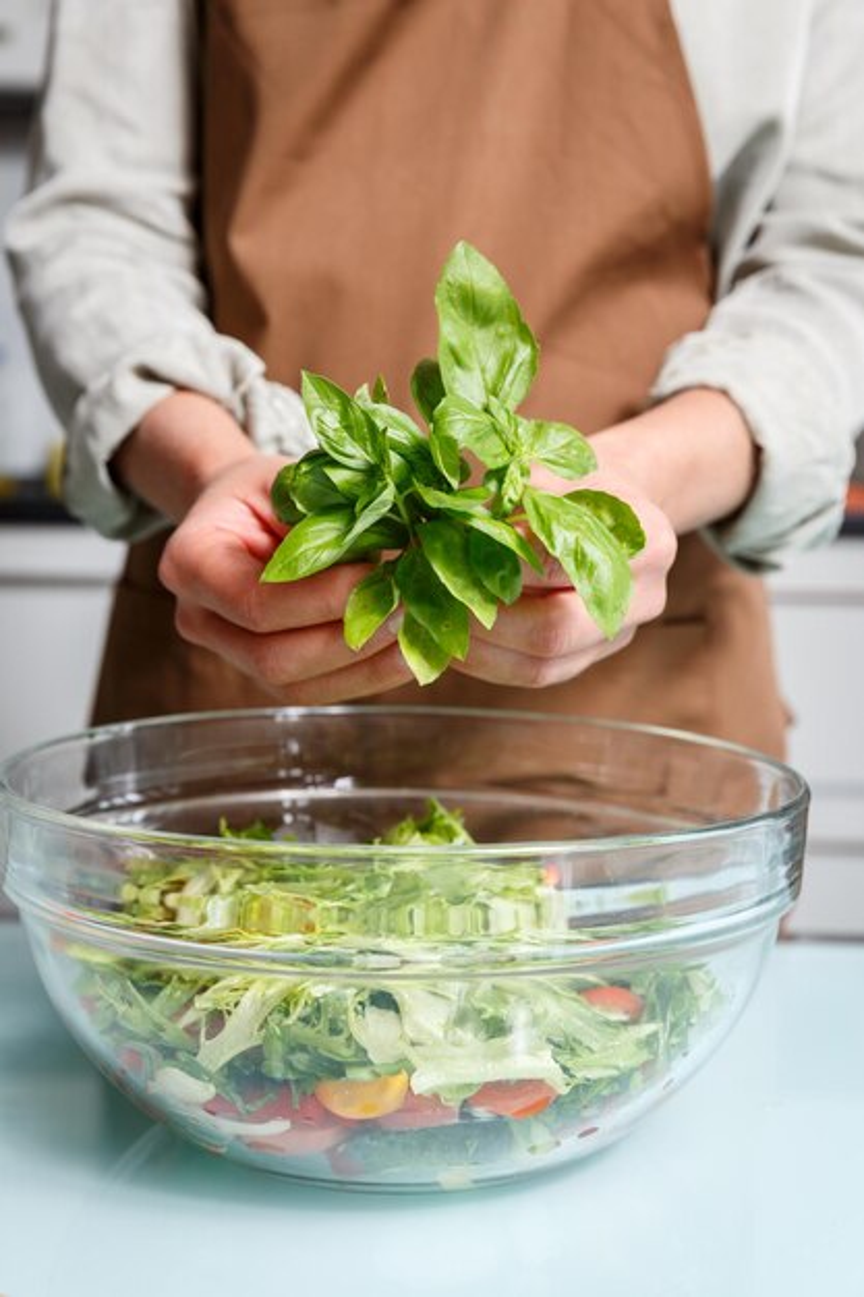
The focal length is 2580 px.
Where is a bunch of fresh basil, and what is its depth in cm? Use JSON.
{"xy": [432, 492], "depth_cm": 77.7}
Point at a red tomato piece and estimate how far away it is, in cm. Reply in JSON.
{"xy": [301, 1140], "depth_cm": 79.9}
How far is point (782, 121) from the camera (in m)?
1.182
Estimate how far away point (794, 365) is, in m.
1.121
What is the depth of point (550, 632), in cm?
87.4
